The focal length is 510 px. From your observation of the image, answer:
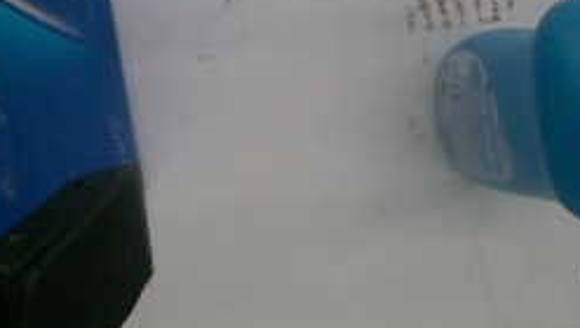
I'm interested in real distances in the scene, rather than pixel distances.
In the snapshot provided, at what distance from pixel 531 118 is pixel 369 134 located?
152 millimetres

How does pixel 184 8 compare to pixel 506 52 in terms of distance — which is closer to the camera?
pixel 506 52

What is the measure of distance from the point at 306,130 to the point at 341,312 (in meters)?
0.13

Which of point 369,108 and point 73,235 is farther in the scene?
point 369,108

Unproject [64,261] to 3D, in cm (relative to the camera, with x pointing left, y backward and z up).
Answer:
(3.1, -7.1, -1.3)

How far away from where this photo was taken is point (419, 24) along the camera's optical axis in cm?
32.4

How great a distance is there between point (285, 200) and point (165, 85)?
108 millimetres

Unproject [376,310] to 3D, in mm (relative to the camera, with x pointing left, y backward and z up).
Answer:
(-60, -346, -100)

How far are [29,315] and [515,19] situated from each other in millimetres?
334

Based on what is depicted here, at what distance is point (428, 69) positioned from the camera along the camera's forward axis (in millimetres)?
327

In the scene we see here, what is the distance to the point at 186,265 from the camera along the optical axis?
346mm

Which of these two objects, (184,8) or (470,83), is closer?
(470,83)

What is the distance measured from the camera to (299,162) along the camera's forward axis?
33.6 centimetres

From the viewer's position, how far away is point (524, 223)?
0.34 metres

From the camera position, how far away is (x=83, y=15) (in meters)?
0.28

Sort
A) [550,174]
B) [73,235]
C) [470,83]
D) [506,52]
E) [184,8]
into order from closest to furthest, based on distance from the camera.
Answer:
1. [73,235]
2. [550,174]
3. [506,52]
4. [470,83]
5. [184,8]

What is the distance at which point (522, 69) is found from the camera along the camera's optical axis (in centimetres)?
19.1

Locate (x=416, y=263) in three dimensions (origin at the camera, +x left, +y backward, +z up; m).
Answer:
(-0.086, -0.342, -0.068)

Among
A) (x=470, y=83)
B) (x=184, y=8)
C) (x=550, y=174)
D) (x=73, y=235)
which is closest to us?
(x=73, y=235)

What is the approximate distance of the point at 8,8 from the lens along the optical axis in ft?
0.69

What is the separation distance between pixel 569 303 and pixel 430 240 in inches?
4.27

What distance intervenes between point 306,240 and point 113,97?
152 millimetres

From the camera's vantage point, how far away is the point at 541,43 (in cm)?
17.8
